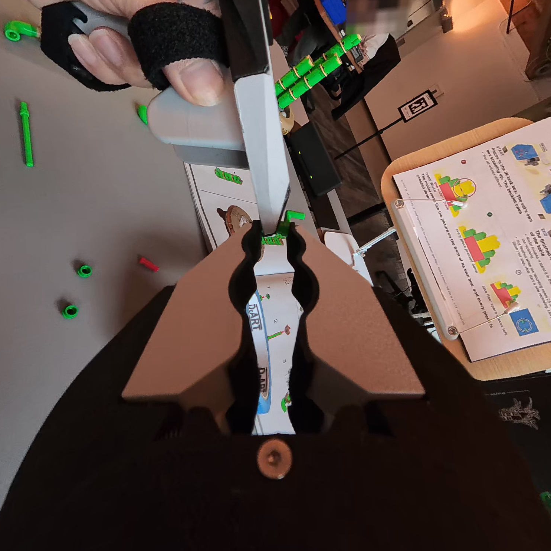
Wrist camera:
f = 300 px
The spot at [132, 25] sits 10.8 centimeters from the camera.
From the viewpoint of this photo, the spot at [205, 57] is 11.2 centimeters away.
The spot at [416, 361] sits 7.2 centimeters from the camera.
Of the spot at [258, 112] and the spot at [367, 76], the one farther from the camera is the spot at [367, 76].
